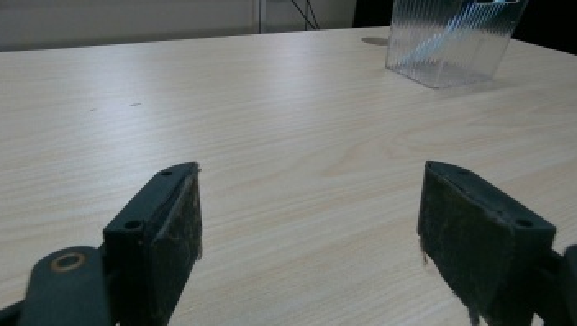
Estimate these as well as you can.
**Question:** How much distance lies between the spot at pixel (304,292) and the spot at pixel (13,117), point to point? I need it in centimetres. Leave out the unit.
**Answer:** 25.8

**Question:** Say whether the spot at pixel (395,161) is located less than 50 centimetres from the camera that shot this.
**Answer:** yes

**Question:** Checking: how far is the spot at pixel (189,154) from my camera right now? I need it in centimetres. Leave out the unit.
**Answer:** 24.2

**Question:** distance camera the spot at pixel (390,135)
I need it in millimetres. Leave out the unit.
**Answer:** 289

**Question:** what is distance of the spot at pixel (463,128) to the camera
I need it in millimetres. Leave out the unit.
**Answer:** 309

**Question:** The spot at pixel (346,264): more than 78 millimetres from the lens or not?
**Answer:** yes

